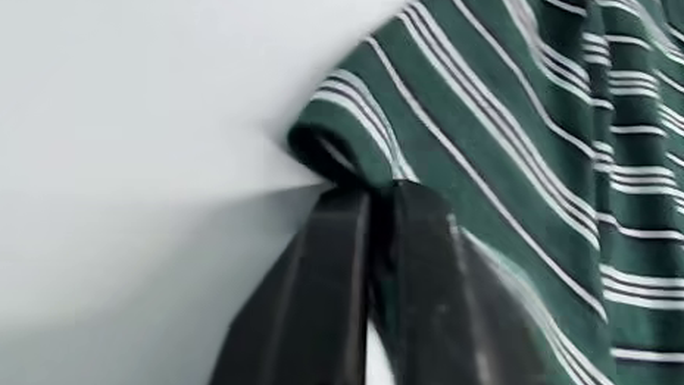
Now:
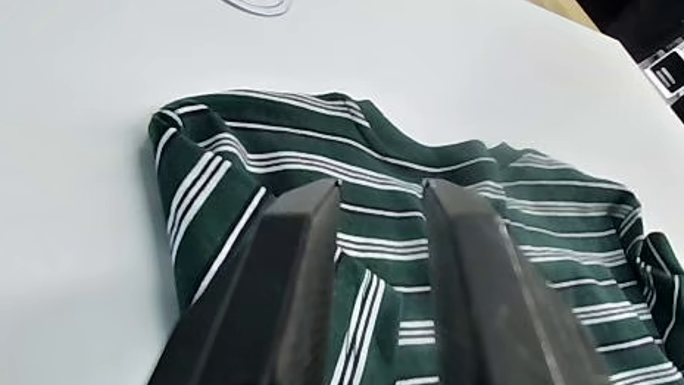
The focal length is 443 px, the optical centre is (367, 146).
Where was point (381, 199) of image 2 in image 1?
[668, 68]
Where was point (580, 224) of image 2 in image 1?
out of view
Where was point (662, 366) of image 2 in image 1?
out of view
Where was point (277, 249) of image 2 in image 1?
on the gripper
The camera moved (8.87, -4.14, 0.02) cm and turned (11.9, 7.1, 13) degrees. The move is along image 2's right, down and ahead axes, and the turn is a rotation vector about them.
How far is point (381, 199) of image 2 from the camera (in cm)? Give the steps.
Match in image 1: (668, 68)
Lens distortion: small
With the camera's turn undone = (668, 68) rotated by (-11.9, -7.1, -13) degrees = (575, 109)
Shift in x = 575 - 381 = 194 px
Pixels from centre = 575 - 367 = 208 px
Depth = (focal length × move right - pixels from centre × move ahead) / shift = (443 × 8.87 - 208 × 0.02) / 194 = (3929.41 - 4.16) / 194 = 3925.25 / 194 = 20.2 cm
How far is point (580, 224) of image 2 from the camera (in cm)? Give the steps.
Match in image 1: out of view, so can't triangulate
Depth by eye ≈ 28.4 cm
